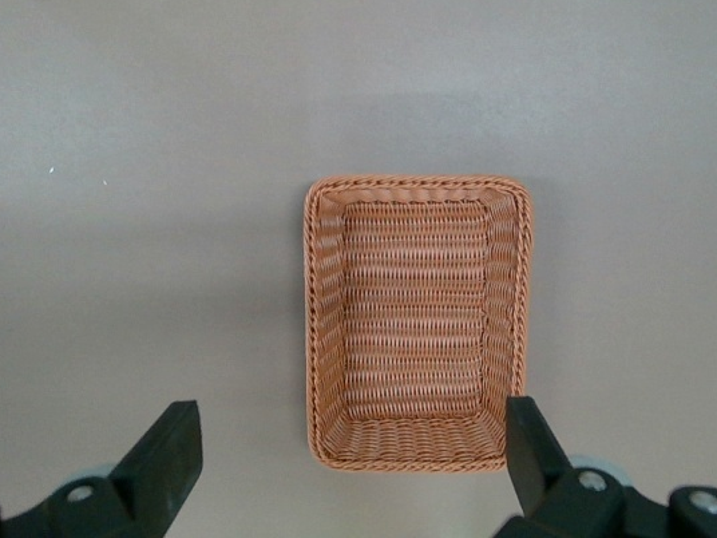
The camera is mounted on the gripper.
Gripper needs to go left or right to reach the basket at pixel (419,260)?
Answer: To reach the basket, the hand has to go right.
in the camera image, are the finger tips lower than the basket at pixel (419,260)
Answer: Yes.
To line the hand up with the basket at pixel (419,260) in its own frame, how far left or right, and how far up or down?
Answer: The alignment correction needed for the basket at pixel (419,260) in the gripper frame is 0.051 m to the right and 0.039 m down.
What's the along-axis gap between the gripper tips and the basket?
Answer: Moving straight along its axis, the tool tip reaches the level of the basket after 0.438 m.
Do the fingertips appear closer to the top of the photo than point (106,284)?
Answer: No.
